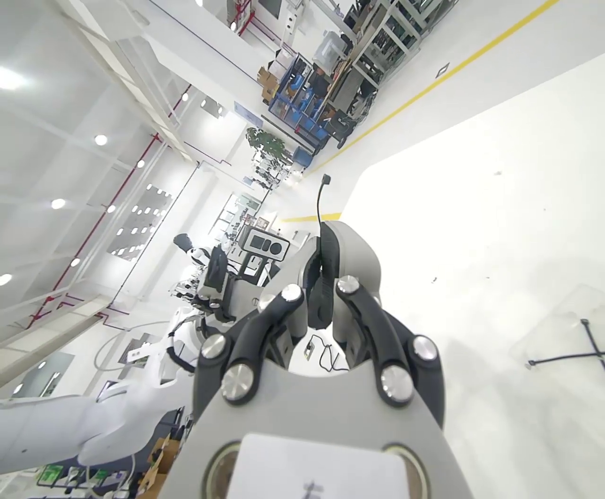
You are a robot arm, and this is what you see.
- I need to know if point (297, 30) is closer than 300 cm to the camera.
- nope
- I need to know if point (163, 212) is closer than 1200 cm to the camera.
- yep
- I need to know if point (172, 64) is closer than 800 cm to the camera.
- yep
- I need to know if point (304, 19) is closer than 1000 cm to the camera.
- yep
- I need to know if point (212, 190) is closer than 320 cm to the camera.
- nope
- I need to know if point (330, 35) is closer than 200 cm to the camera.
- nope
